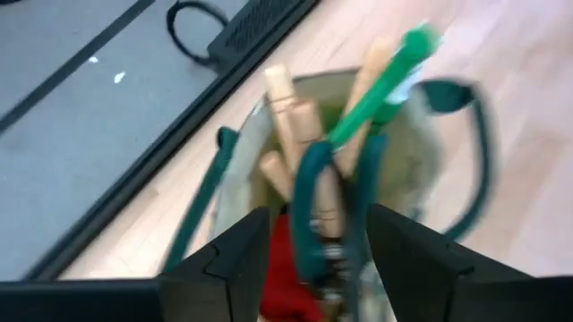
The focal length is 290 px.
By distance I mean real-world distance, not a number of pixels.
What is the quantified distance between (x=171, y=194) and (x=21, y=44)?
171.0cm

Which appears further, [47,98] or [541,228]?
[47,98]

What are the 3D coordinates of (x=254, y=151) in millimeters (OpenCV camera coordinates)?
(-23, -8, 196)

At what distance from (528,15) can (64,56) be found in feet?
5.72

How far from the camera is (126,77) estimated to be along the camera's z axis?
133.5 centimetres

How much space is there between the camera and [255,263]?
0.08 meters

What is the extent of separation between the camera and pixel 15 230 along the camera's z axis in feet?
3.74

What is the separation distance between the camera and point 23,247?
1.12 metres

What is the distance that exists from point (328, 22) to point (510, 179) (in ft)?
0.95

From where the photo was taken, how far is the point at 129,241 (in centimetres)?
30.4

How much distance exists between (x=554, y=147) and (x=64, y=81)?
172.2 cm

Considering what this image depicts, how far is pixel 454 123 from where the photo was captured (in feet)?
1.11

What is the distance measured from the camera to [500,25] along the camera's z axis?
0.38m

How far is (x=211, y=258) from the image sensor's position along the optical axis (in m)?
0.07

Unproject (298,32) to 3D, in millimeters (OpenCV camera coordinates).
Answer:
(13, -172, 378)

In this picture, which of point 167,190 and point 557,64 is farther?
point 557,64

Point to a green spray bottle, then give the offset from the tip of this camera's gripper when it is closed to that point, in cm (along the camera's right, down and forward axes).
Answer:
[389, 76], offset (4.3, -6.5, 4.2)

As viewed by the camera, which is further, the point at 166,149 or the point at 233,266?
the point at 166,149

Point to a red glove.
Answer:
[286,267]
